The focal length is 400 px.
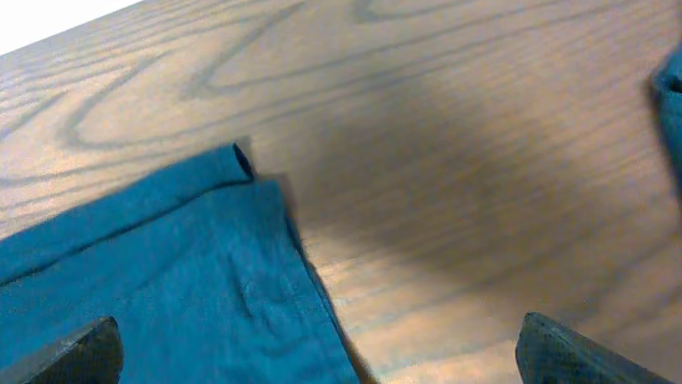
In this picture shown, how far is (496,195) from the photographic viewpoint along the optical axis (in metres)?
0.249

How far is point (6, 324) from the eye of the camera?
0.829ft

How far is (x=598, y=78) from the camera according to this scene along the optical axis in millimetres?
266

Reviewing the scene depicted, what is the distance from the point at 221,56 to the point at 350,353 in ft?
0.754

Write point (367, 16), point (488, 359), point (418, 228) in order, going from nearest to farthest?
point (488, 359) < point (418, 228) < point (367, 16)

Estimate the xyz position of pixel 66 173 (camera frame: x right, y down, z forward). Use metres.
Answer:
(-0.204, -0.014, 0.285)

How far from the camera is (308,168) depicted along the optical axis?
0.267m

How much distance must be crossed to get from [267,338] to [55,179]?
0.656 feet

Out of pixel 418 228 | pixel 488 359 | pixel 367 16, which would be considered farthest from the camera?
pixel 367 16

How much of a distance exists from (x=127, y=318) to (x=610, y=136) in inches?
12.64

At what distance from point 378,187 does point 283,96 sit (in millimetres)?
95

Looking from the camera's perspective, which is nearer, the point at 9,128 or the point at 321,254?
the point at 321,254

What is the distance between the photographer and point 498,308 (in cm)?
22.9

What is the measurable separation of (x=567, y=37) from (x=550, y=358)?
25.9 centimetres

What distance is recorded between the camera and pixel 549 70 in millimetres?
272

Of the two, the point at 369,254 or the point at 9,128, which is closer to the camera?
the point at 369,254

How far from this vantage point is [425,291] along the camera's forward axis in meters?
0.236

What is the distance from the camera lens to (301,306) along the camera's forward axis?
23.9cm

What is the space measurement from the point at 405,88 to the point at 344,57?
0.165ft

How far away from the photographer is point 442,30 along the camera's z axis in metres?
0.290

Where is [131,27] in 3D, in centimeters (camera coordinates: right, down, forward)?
(-17.2, -13.5, 32.1)

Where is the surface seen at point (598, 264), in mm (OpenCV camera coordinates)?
(143, 40, 231)
